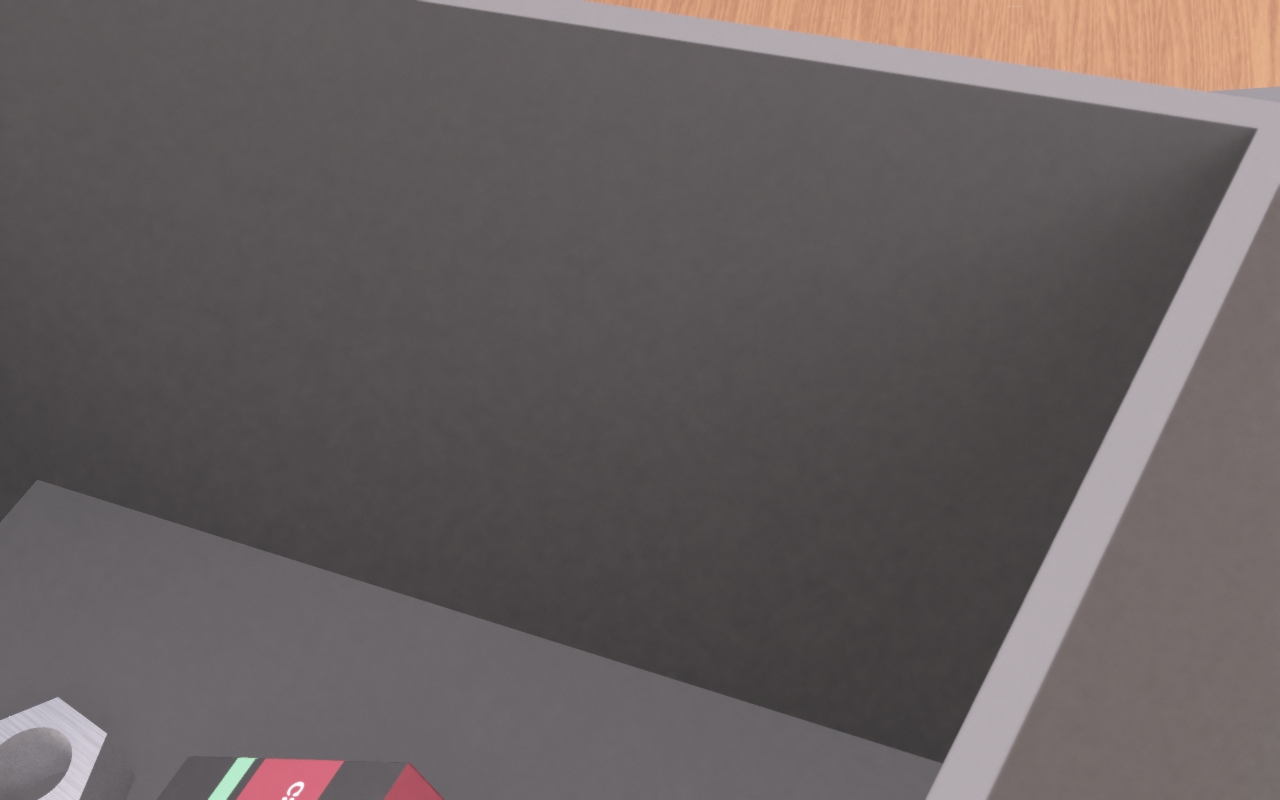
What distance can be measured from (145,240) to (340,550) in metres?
0.115

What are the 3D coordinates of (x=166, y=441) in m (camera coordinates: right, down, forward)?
(-0.134, 0.012, 0.606)

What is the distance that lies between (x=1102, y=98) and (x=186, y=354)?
11.44 inches

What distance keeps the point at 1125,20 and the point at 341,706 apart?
1.340 meters

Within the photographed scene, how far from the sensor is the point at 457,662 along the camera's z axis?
582mm

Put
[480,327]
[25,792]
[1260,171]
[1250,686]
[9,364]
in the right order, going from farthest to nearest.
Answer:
[9,364]
[25,792]
[480,327]
[1250,686]
[1260,171]

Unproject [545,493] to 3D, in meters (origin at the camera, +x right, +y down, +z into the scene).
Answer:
(-0.023, 0.023, 0.526)

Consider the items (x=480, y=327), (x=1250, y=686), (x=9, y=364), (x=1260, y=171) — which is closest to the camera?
(x=1260, y=171)

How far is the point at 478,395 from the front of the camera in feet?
1.666

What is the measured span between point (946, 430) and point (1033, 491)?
2.2cm

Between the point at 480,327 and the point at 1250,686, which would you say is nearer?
the point at 1250,686

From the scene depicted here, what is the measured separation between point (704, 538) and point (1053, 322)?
0.136 metres

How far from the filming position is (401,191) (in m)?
0.463

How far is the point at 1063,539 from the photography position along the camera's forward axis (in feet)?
0.950

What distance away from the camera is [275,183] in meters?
0.485

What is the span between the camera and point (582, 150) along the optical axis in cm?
42.3

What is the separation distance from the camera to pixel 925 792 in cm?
52.2

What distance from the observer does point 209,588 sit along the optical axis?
621 millimetres

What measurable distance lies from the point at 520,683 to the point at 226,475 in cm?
10.5

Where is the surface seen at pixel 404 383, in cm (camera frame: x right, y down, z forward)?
(-5.7, -0.4, 52.0)

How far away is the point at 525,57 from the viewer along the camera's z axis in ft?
1.350

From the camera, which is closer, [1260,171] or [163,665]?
[1260,171]
